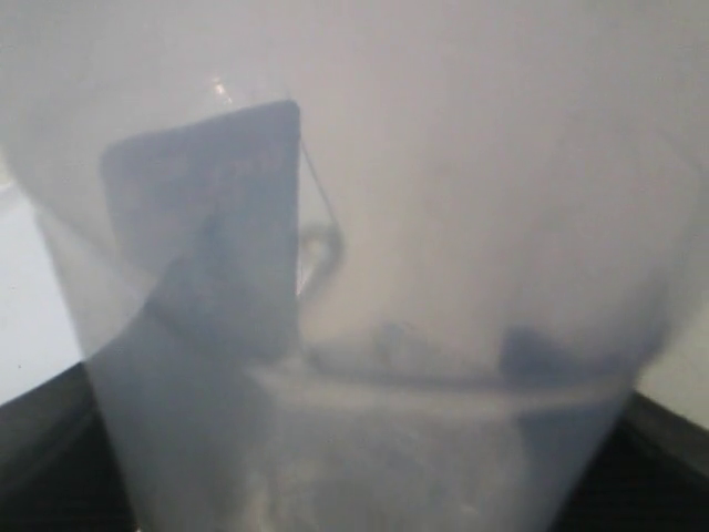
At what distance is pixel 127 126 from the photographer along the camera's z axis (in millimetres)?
306

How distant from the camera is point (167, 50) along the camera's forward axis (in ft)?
1.091
